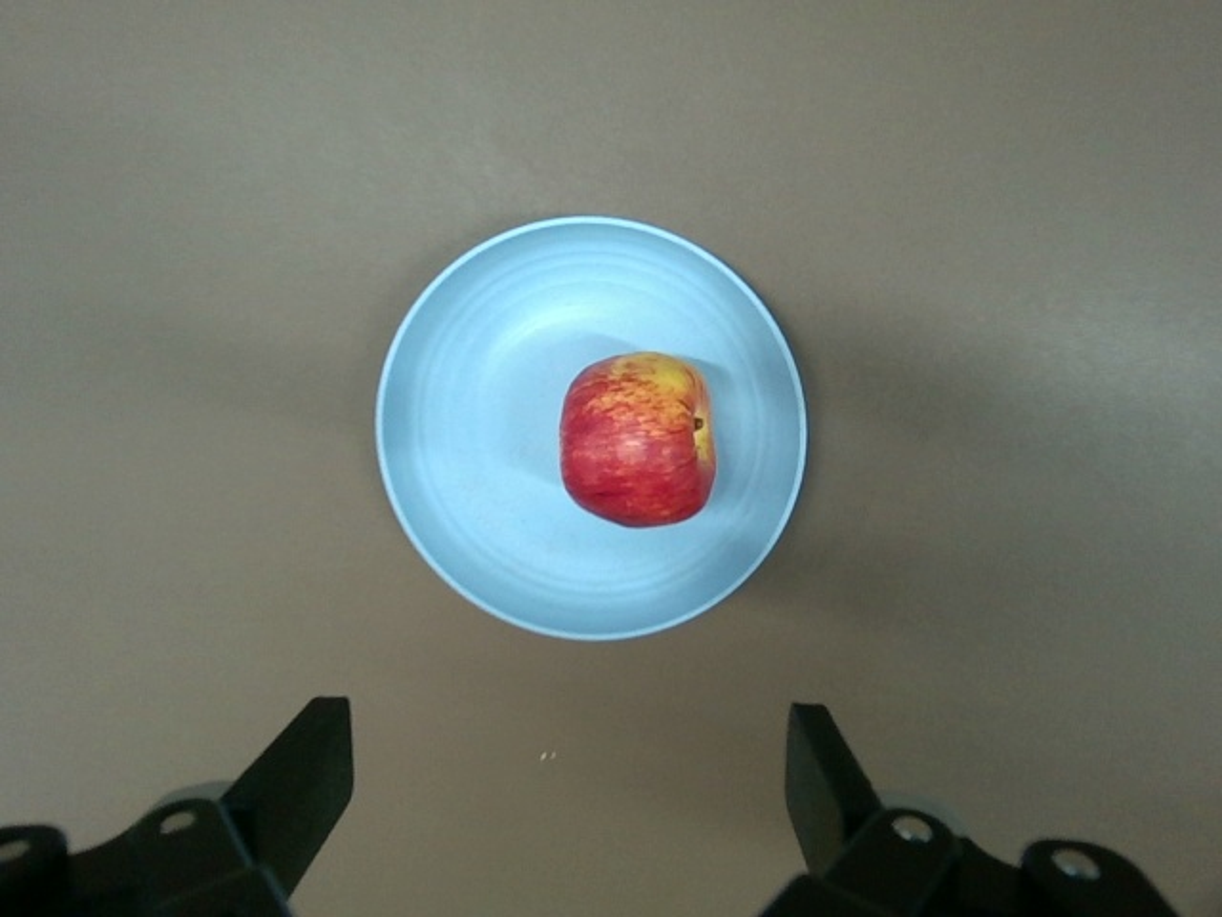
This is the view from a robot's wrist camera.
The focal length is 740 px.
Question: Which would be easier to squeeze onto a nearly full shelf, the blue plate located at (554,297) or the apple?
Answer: the apple

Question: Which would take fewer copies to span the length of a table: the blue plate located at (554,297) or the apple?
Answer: the blue plate

